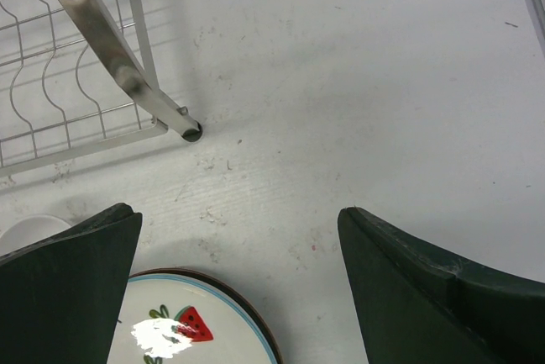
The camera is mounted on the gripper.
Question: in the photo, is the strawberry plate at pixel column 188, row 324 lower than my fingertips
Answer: yes

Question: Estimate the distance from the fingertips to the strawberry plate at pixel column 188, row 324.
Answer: 0.203 m

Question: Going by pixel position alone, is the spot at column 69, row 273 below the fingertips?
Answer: yes

